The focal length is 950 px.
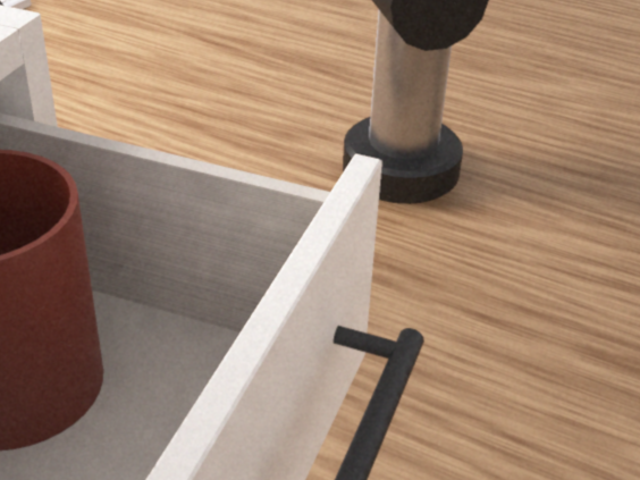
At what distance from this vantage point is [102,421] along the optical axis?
17.00 inches

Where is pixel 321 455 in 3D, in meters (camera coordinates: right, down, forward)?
(0.001, 0.140, 0.620)

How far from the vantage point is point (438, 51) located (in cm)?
78.3

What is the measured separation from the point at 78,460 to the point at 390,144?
48.7 cm

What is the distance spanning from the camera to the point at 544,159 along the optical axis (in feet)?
2.997

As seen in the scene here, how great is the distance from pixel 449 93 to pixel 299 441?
686 millimetres

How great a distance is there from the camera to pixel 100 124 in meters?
0.936

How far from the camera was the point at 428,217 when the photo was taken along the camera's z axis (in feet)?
2.730

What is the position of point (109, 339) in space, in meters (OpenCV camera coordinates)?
(-0.104, 0.049, 0.474)

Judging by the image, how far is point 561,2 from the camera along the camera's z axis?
1209 millimetres

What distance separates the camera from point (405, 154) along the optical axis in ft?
2.748

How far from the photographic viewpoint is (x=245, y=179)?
0.426 meters

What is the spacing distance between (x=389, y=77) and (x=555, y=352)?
0.265 m

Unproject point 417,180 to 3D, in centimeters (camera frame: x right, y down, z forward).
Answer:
(8.4, -5.1, 82.8)

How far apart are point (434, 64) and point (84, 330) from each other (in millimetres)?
460

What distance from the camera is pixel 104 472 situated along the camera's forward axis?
40.9 cm
